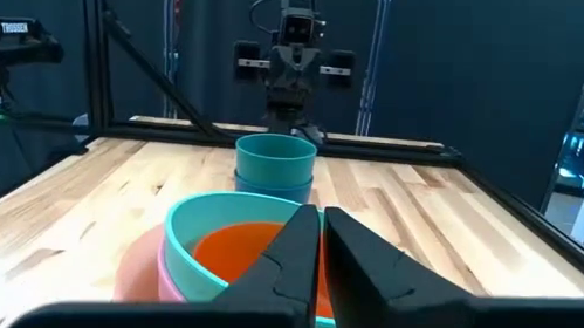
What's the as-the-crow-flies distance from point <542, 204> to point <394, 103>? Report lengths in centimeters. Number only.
81
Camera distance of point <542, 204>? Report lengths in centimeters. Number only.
171
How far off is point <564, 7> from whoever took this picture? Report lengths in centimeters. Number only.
144
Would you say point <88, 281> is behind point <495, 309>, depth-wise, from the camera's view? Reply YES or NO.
YES.
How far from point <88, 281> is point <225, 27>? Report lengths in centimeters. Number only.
143
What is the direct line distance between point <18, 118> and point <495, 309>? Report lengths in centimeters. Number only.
92
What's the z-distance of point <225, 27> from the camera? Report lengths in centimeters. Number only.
160
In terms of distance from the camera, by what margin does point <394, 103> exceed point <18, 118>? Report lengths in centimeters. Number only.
89
